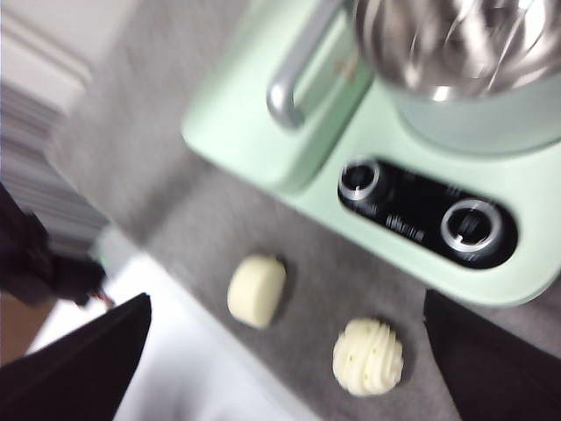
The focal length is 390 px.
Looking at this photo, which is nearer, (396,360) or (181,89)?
(396,360)

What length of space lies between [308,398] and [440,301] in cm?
26.6

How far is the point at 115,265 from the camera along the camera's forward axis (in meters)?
0.532

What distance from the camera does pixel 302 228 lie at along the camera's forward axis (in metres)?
0.397

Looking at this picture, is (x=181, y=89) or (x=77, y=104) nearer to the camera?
(x=181, y=89)

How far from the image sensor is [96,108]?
0.702 m

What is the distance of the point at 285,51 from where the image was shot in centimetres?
36.4

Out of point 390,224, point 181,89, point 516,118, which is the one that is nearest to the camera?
point 516,118

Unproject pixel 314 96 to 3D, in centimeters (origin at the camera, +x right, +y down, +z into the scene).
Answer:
(2.1, -9.1, 31.8)

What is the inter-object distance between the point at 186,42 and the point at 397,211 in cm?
48.7

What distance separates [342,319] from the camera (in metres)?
0.345

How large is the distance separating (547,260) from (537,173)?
0.057 meters

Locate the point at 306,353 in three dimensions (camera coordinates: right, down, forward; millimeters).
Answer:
(17, 129, 352)

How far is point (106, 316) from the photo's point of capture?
0.104 meters

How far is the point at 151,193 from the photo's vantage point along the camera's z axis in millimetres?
542

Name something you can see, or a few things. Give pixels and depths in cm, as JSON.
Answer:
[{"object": "smooth bun", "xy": [256, 290], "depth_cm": 36.0}, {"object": "ribbed bun", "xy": [368, 355], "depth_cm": 29.8}]

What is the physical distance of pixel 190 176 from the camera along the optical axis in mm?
511

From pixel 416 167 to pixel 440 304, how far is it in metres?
0.203
